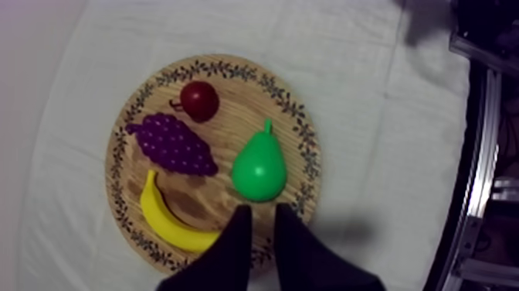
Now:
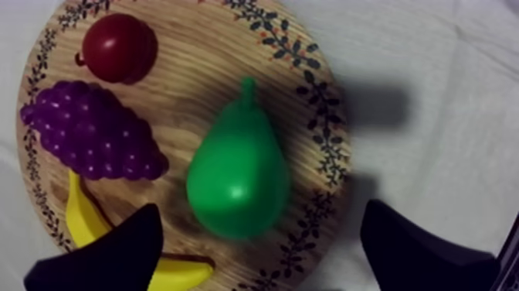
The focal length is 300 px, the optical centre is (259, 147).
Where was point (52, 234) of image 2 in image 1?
[118, 218]
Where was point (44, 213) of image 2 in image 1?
[116, 202]
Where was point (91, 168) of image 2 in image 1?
[173, 161]
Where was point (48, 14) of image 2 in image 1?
[144, 76]
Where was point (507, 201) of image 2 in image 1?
[435, 198]
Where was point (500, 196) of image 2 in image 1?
[429, 195]
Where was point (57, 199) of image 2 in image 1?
[131, 192]
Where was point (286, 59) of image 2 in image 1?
[288, 113]
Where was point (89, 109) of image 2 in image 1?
[179, 128]
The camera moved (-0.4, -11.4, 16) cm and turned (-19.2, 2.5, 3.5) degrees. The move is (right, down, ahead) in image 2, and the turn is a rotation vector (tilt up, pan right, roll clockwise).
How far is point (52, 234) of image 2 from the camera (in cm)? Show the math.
In image 1: (118, 218)
Lens distortion: too large to triangulate
Estimated depth ≈ 26.2 cm
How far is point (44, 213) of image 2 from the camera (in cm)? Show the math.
In image 1: (116, 202)
Lens distortion: too large to triangulate
Estimated depth ≈ 25.9 cm
